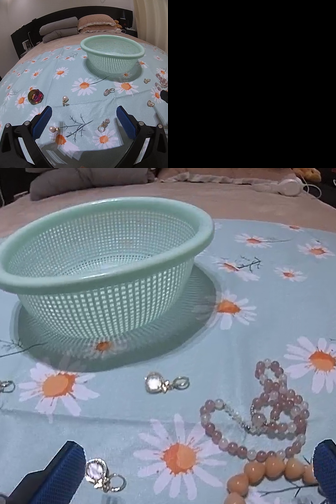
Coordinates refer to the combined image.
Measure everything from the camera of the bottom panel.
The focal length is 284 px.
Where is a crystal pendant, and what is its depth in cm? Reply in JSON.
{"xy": [160, 382], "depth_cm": 19.5}
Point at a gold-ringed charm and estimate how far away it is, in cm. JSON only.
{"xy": [102, 474], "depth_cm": 14.8}
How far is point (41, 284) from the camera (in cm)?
15.4
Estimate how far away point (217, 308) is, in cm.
26.0
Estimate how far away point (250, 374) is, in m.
0.20
